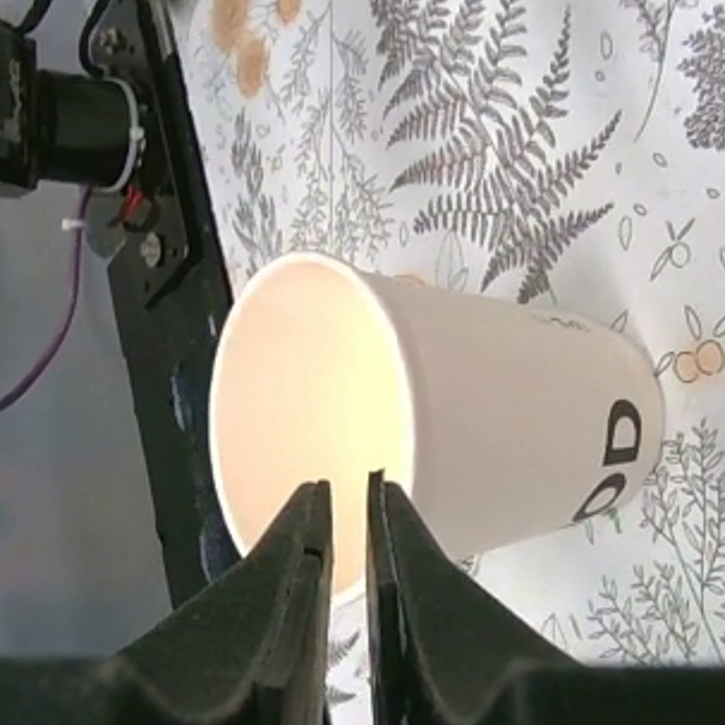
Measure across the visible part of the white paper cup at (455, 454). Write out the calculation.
Actual span ≈ 12.5 cm
Edges: (211, 397), (630, 496)
Span in the image = √((630 − 211)² + (496 − 397)²) = 431 px
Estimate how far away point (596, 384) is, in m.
0.26
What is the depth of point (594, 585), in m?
0.30
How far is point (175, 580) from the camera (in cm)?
53.0
